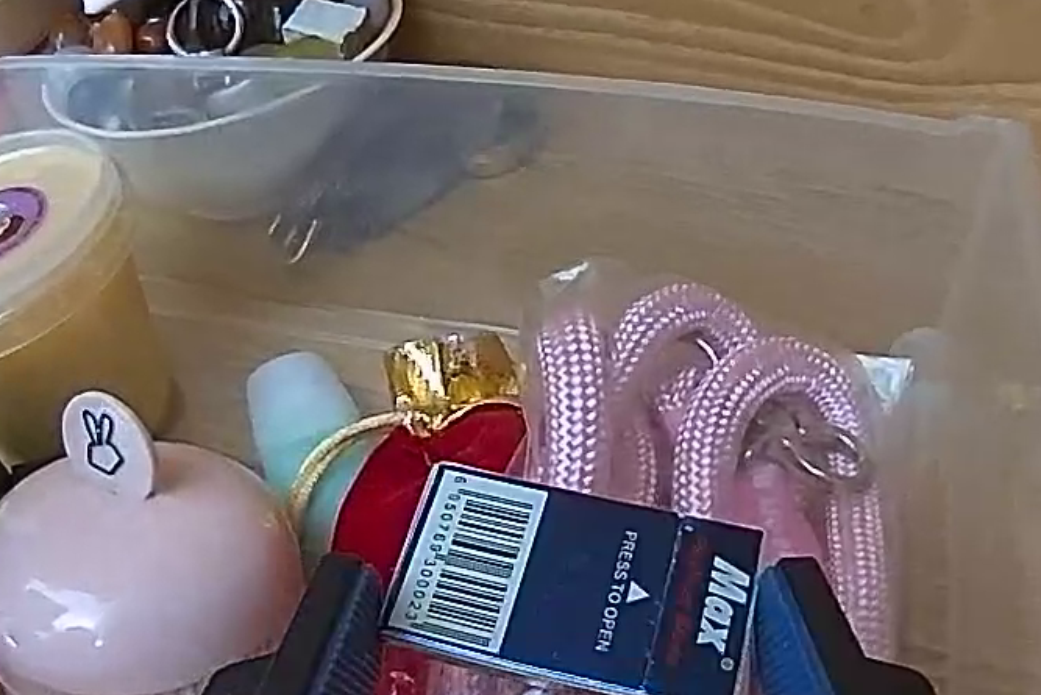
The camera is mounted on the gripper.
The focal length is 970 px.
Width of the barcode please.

14 mm

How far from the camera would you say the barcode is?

118 mm

